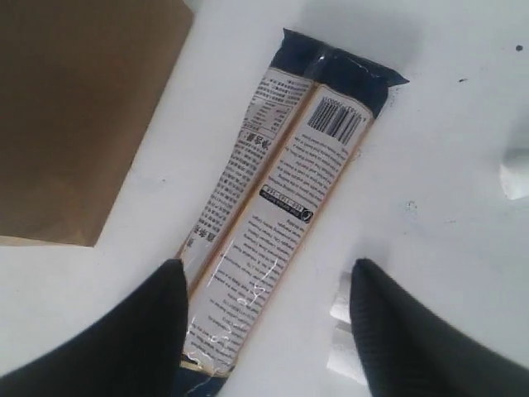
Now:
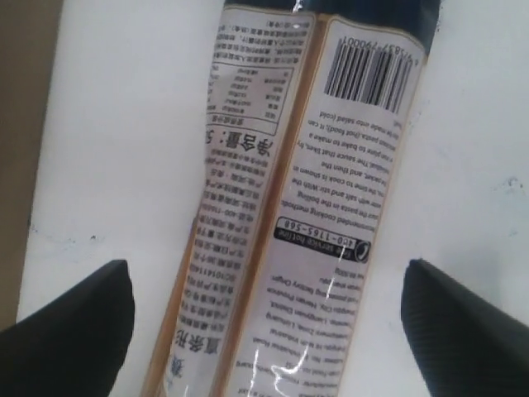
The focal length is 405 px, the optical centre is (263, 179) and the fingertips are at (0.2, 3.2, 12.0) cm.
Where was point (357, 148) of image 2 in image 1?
[316, 157]
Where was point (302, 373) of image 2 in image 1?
[254, 270]
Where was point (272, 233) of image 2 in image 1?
[258, 191]
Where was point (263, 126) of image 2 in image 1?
[268, 134]
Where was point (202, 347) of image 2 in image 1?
[205, 236]
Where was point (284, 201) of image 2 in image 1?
[270, 177]
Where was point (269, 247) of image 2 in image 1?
[255, 198]
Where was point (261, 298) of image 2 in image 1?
[243, 225]
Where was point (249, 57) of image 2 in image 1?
[273, 97]
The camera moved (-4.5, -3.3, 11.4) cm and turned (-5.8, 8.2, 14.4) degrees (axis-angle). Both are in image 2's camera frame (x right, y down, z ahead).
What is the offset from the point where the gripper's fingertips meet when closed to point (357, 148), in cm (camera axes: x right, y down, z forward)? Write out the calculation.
In image 1: (316, 157)
Lens distortion: small
Without the rotation = (316, 157) rotated by (5.8, -8.2, -14.4) degrees = (246, 111)
Parallax in x = 246 − 357 = -111 px
Pixels from centre = 246 − 263 = -17 px
Depth = (focal length × move right − pixels from centre × move ahead) ÷ parallax = (405 × (-4.5) − (-17) × 11.4) ÷ (-111) = (-1822.5 − (-193.8)) ÷ (-111) = -1628.7 ÷ (-111) = 14.7 cm
Right of the camera = (x − centre x) × depth ÷ focal length = (357 − 263) × 14.7 ÷ 405 = 3.4 cm
Down from the camera = (y − centre y) × depth ÷ focal length = (148 − 179) × 14.7 ÷ 405 = -1.1 cm
From the fingertips = (right, down, depth) − fingertips = (3.4, -1.1, 14.7) − (0.2, 3.2, 12.0) = (3.2, -4.3, 2.7) cm
Between the fingers? no
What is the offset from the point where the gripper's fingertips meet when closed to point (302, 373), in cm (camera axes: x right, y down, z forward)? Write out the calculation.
In image 1: (254, 270)
Lens distortion: small
Without the rotation = (254, 270) rotated by (5.8, -8.2, -14.4) degrees = (214, 235)
Parallax in y = 235 − 373 = -138 px
Pixels from centre = 235 − 179 = 56 px
Depth = (focal length × move down − pixels from centre × move ahead) ÷ parallax = (405 × (-3.3) − 56 × 11.4) ÷ (-138) = (-1336.5 − 638.4) ÷ (-138) = -1974.9 ÷ (-138) = 14.3 cm
Right of the camera ≈ 1.3 cm
Down from the camera ≈ 6.7 cm
From the fingertips = (right, down, depth) − fingertips = (1.3, 6.7, 14.3) − (0.2, 3.2, 12.0) = (1.1, 3.5, 2.3) cm
Between the fingers? no
